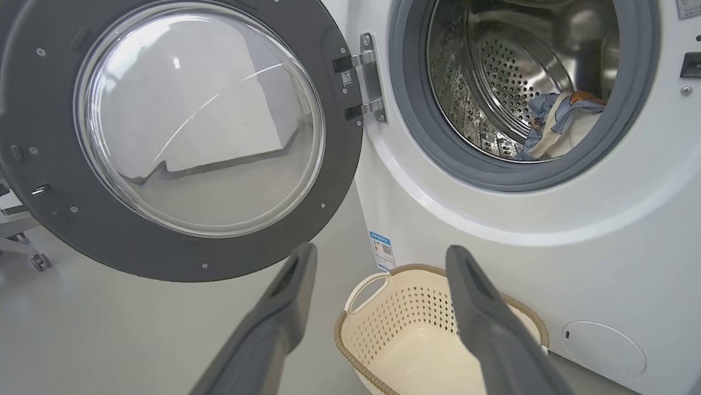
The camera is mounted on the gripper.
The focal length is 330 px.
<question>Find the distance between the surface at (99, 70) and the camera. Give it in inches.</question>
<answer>It's 13.8in away.</answer>
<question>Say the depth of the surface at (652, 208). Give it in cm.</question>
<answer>30.3cm.</answer>
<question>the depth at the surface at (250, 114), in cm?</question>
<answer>Approximately 42.5cm.</answer>
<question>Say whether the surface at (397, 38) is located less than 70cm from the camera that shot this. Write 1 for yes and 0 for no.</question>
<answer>1</answer>
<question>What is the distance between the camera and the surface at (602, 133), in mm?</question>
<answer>Approximately 318mm.</answer>
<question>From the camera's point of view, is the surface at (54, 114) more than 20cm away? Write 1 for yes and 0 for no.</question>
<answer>1</answer>
